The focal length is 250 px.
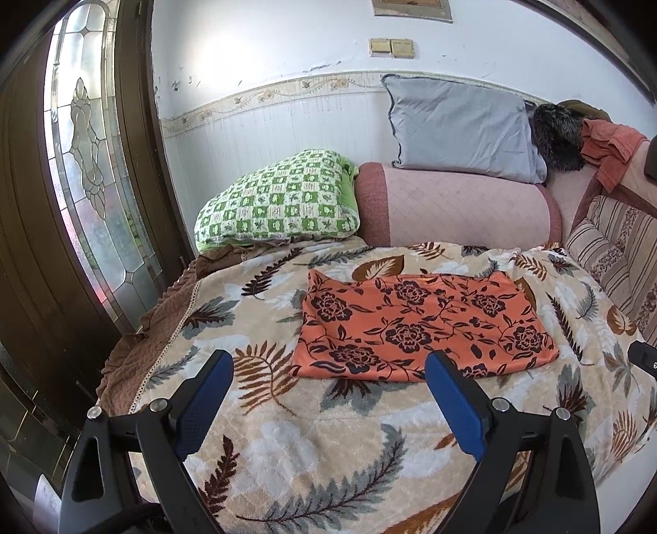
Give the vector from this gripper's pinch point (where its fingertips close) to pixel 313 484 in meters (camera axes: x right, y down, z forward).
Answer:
(-0.017, 0.206, 0.100)

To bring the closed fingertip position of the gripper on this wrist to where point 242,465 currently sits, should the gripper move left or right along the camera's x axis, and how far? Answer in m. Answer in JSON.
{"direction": "left", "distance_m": 0.111}

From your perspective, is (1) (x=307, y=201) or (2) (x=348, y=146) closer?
(1) (x=307, y=201)

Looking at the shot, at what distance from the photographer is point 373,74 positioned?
2.304 ft

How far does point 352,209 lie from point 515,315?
20.34 inches

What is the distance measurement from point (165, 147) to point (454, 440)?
1376mm

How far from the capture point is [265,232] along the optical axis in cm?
68.1

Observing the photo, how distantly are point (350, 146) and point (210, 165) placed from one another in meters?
0.640

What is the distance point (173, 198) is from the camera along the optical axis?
0.969 metres

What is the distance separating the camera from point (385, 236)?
0.747 meters

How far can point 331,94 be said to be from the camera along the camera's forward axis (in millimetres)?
773

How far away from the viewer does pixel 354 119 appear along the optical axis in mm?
821

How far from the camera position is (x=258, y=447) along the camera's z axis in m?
0.269

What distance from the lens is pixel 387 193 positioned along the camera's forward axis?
0.723 metres

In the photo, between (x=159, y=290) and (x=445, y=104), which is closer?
(x=445, y=104)

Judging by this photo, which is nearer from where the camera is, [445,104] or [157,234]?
[445,104]

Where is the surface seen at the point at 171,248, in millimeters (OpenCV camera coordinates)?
(-734, -161, 1017)

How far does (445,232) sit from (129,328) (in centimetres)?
119.4

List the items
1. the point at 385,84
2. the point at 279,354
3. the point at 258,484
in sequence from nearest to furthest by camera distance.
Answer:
1. the point at 258,484
2. the point at 279,354
3. the point at 385,84

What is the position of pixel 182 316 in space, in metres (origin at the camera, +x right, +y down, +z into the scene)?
(-0.340, 0.080, 0.516)

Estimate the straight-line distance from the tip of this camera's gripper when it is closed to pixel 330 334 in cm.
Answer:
28.9

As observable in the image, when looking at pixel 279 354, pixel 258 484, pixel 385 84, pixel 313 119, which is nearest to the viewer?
pixel 258 484

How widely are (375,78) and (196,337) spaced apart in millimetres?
1025

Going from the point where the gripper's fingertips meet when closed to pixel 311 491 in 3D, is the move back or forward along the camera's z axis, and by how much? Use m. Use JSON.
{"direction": "forward", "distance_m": 0.092}

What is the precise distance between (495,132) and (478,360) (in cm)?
81.4

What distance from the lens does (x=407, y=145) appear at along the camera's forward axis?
0.733 meters

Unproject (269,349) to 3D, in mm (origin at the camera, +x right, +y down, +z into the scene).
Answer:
(-103, 118, 425)
